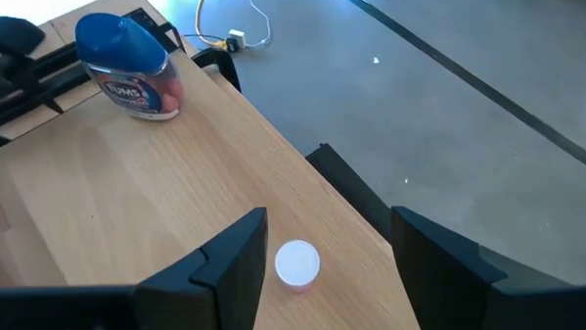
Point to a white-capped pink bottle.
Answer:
(297,264)

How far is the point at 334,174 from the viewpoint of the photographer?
82.3 cm

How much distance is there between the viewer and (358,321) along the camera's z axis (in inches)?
8.90

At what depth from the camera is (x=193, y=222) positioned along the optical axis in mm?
261

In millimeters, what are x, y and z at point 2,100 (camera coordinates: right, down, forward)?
(-264, -59, 296)

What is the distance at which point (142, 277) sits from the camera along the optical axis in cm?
24.3

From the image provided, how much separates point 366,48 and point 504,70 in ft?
2.41

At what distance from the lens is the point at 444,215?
1.26 meters

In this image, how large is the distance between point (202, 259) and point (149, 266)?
0.21 m

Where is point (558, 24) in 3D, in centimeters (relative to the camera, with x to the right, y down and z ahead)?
(155.5, -82.1, 178.8)

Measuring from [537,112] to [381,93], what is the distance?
0.77 m

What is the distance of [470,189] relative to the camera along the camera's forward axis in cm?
131.9

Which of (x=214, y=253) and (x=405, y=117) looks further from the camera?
(x=405, y=117)

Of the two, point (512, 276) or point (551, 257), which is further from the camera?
point (551, 257)

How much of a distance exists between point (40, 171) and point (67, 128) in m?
0.04

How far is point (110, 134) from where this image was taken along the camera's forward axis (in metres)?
0.30

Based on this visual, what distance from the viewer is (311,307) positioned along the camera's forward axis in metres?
0.23

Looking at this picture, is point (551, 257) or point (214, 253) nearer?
point (214, 253)
